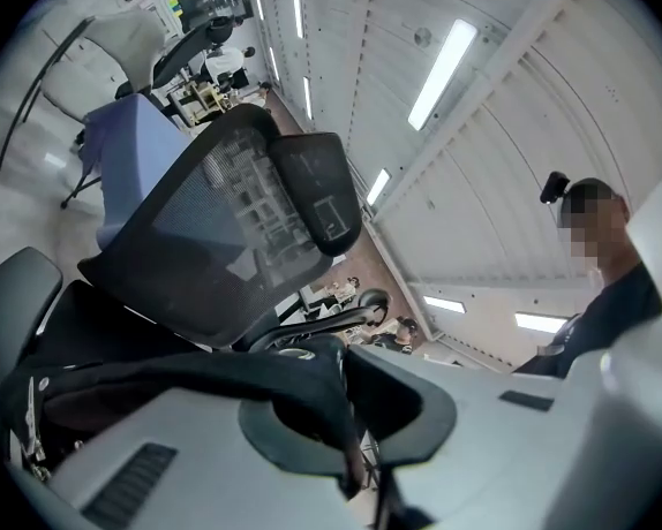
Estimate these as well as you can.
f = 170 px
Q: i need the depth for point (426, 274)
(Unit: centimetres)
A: 380.1 centimetres, roughly.
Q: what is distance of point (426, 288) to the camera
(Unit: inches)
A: The depth is 155.7 inches.
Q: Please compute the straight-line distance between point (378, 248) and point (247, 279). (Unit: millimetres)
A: About 4459 millimetres apart.
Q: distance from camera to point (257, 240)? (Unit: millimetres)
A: Roughly 430 millimetres from the viewpoint.
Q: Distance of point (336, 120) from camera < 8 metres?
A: yes
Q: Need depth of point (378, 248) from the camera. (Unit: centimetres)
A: Roughly 461.9 centimetres from the viewpoint.
